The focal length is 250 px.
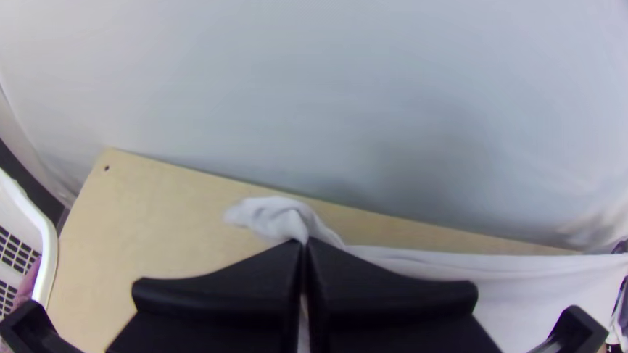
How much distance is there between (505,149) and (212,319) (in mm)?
229

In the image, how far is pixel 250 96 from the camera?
0.532ft

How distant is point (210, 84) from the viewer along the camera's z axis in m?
0.15

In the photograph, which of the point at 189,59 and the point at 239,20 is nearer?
the point at 239,20

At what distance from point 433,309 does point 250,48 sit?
0.15m

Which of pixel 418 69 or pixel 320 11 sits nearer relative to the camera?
pixel 320 11

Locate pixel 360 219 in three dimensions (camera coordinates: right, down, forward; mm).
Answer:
(42, 39, 221)

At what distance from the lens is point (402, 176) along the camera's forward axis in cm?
21.5

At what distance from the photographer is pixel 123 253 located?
168mm

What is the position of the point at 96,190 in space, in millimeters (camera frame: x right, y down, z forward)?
(-234, 15, 193)

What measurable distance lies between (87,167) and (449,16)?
0.45m

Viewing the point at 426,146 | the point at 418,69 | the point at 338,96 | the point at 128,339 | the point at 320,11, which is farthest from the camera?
the point at 426,146

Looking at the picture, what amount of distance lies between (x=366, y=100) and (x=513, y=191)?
205mm

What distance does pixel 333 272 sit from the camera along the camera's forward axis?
0.199 feet

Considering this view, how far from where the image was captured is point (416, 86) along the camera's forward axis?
0.14 metres

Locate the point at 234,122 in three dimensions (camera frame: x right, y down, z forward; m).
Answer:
(-0.061, -0.042, 0.184)

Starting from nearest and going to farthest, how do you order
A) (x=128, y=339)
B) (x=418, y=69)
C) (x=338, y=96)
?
1. (x=128, y=339)
2. (x=418, y=69)
3. (x=338, y=96)

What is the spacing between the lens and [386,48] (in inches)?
4.84

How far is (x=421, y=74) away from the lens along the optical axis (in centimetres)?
13.2

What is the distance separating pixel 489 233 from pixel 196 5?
14.46 inches

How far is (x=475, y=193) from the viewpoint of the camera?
22.3 centimetres

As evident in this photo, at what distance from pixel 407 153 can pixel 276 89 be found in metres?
0.11

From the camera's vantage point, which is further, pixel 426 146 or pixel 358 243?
pixel 358 243
